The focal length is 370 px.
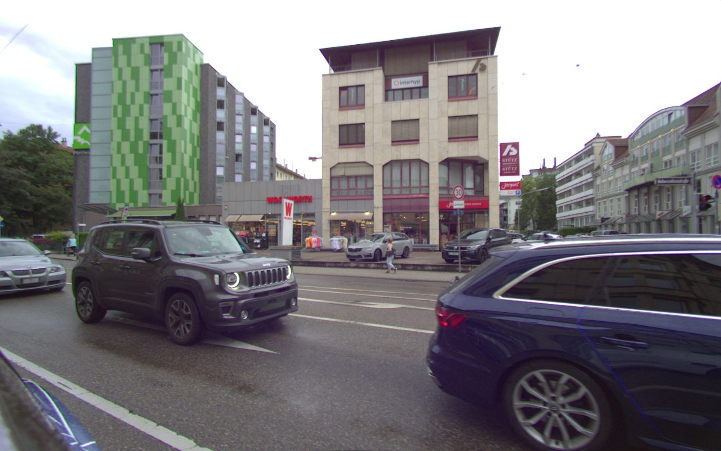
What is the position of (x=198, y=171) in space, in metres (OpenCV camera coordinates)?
(-18.16, -5.91, 43.44)

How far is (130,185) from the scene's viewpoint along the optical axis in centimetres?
4032

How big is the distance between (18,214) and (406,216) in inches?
2725

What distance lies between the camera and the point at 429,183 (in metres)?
28.2

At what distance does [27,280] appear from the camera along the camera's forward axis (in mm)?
8778

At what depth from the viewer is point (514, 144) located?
27128mm

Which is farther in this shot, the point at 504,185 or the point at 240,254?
the point at 504,185

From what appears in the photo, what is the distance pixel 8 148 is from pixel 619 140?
9854cm

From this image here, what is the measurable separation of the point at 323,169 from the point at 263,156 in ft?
112

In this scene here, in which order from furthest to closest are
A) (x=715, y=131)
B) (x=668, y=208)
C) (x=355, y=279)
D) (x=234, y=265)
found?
(x=668, y=208), (x=715, y=131), (x=355, y=279), (x=234, y=265)

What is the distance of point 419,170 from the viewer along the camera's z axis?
2865 cm

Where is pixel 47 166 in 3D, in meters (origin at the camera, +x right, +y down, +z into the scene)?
(-51.24, -9.31, 62.50)

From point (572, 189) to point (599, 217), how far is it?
13.8 m

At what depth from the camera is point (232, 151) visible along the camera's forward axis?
1981 inches

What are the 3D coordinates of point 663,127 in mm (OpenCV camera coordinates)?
(35004, -10649, 42478)

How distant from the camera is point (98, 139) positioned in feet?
135

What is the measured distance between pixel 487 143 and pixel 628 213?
35.4 meters

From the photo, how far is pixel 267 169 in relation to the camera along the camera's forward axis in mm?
61251

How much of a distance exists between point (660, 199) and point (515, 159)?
2838cm

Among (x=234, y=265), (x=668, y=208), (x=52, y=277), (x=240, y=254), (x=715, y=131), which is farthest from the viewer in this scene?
(x=668, y=208)

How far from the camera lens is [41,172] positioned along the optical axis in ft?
202

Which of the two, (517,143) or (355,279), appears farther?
(517,143)

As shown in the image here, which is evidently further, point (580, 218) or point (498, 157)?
point (580, 218)
